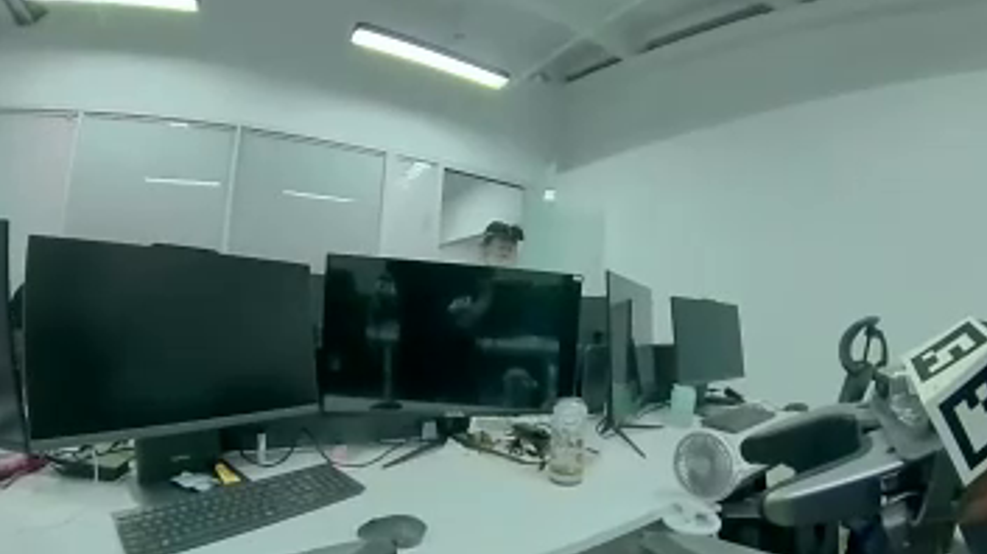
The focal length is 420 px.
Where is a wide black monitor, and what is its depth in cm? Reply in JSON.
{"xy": [423, 337], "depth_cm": 95.4}
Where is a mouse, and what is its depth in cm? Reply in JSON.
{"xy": [404, 533], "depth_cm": 59.9}
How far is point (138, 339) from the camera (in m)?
0.552
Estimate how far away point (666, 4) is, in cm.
289.8
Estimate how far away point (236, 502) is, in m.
0.597
